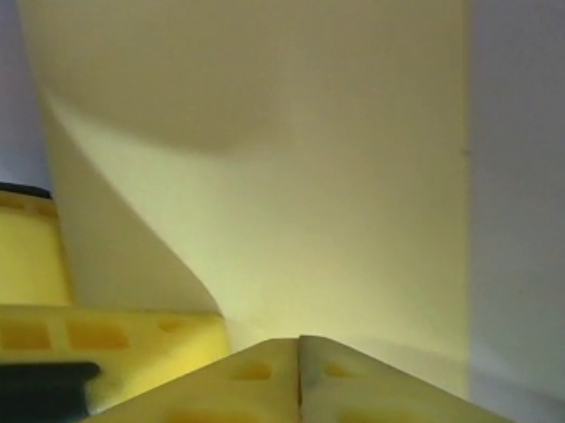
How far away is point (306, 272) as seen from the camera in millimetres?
113

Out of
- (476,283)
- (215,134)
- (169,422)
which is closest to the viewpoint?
(169,422)

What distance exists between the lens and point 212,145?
0.117 meters

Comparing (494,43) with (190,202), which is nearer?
(494,43)

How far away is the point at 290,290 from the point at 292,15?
50 millimetres

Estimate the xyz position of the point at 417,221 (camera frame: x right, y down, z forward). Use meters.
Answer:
(0.021, 0.001, 0.096)

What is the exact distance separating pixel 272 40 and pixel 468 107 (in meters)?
0.034

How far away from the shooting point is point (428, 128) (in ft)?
0.293

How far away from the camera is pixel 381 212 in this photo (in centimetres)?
9.9

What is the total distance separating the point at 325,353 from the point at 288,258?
0.030 m

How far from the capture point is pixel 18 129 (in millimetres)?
199

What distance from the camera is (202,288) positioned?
127 mm

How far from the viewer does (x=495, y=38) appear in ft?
0.260

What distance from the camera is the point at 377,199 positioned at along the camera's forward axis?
0.324 ft

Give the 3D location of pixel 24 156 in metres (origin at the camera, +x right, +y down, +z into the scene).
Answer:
(-0.083, -0.018, 0.202)

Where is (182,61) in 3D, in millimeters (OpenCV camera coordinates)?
(-18, -28, 113)

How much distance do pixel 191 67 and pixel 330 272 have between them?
4.4 cm

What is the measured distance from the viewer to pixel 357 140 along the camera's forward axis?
0.097m

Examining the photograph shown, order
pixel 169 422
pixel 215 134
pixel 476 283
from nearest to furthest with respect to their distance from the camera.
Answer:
pixel 169 422, pixel 476 283, pixel 215 134

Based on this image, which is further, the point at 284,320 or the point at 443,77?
the point at 284,320

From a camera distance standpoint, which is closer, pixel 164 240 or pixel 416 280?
pixel 416 280

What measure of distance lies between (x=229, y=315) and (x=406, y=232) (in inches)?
1.72

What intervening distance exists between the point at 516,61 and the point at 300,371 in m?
0.048
